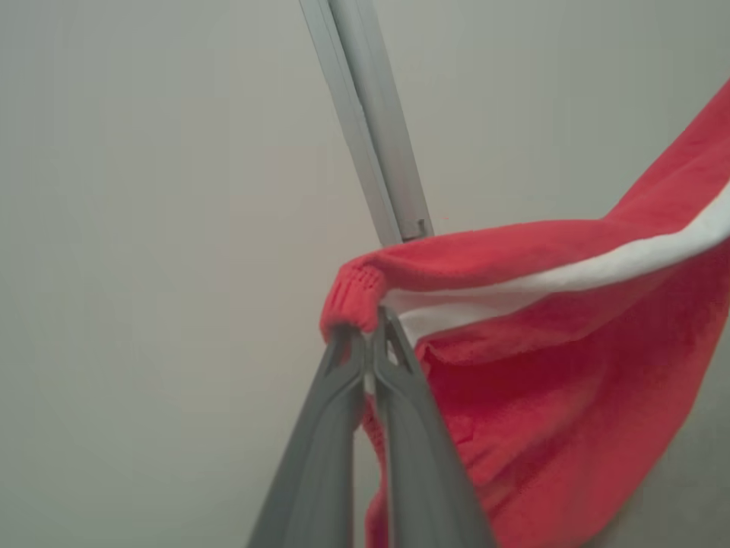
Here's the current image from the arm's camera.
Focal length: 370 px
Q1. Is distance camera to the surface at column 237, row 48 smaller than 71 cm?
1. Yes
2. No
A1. 1. Yes

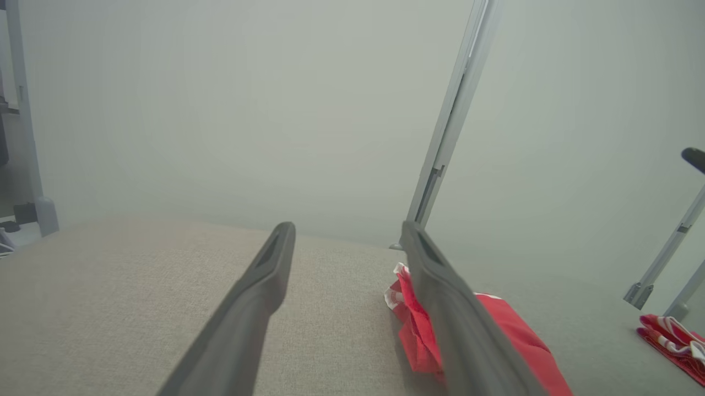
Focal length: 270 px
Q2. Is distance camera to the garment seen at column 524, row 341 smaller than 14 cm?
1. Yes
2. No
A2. 2. No

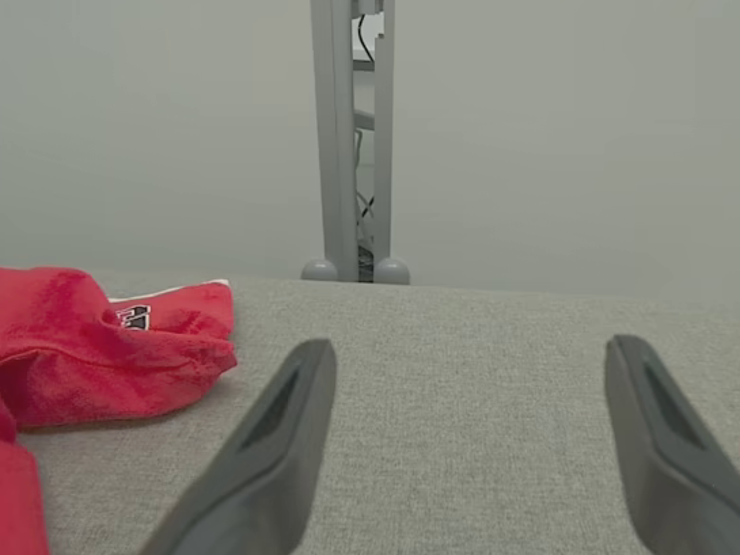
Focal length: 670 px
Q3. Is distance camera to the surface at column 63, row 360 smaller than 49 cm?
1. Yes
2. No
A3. 1. Yes

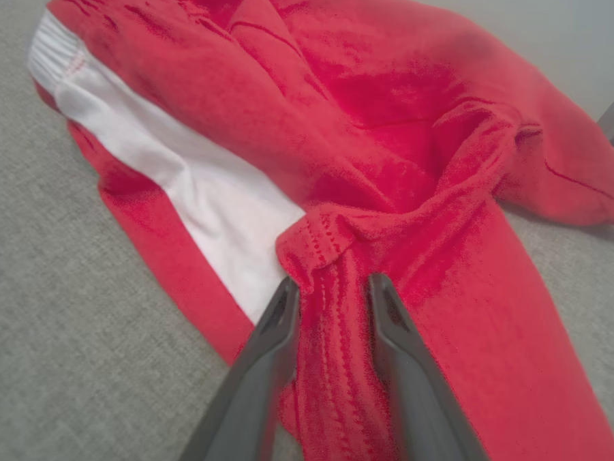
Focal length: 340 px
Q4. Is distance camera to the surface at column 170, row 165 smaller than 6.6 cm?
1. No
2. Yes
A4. 1. No

